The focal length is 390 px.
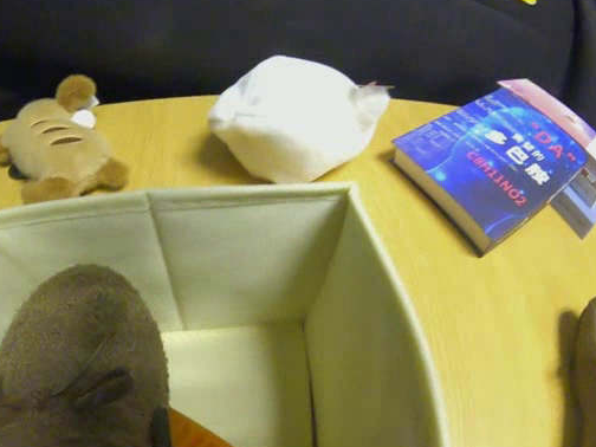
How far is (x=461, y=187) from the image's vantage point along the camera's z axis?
1.323ft

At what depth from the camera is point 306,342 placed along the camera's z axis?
286 millimetres

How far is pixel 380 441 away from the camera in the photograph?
0.14 m

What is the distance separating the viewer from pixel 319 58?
595 millimetres

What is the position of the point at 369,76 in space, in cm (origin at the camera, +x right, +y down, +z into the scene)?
(14.8, -29.2, 64.3)

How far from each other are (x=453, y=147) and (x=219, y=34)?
0.37 metres

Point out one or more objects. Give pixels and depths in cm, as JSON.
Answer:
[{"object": "open box", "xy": [383, 377], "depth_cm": 15.6}]

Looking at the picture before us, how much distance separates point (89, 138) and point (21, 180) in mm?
120

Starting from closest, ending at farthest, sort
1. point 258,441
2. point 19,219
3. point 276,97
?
point 19,219 → point 258,441 → point 276,97

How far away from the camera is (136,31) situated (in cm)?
48.1

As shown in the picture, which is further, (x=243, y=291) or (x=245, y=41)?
(x=245, y=41)

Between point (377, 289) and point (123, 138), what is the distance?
0.42 m

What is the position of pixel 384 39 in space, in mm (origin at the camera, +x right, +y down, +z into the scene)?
(182, -353, 592)

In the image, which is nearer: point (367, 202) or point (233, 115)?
point (233, 115)

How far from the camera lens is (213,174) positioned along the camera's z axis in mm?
425

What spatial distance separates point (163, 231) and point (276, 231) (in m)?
0.06

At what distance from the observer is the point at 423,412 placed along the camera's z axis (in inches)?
4.63

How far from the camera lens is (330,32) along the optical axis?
1.845 ft
